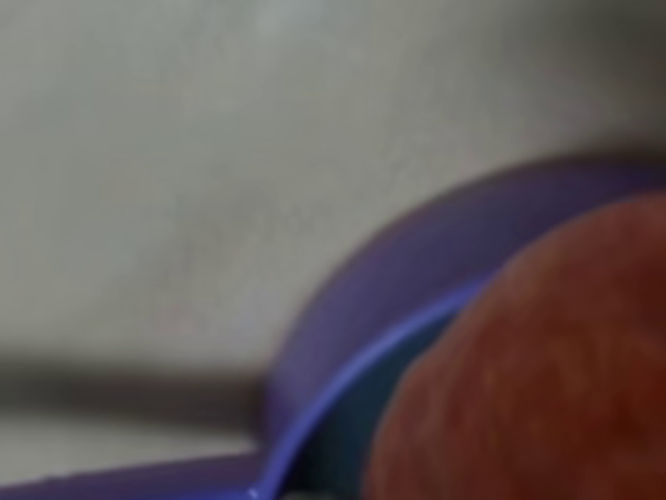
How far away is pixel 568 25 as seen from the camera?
22.9 centimetres

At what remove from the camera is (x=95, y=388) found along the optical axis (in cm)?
26.0

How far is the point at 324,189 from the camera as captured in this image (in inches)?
9.49

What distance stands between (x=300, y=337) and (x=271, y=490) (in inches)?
1.28

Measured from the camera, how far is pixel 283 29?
8.78 inches

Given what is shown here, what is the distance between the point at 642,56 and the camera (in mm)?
233

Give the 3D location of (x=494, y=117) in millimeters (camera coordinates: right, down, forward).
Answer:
(31, -25, 237)

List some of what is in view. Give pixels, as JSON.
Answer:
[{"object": "apple", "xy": [648, 435]}]

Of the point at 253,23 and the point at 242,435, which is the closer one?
the point at 253,23

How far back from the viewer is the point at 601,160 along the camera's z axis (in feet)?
0.793

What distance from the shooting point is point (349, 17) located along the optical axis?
223 mm

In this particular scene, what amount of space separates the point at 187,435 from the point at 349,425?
39 millimetres

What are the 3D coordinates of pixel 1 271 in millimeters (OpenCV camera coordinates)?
(-66, 4, 244)

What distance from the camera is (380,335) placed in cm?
21.9

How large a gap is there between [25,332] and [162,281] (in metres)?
0.031

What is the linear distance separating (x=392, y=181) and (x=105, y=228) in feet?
0.187
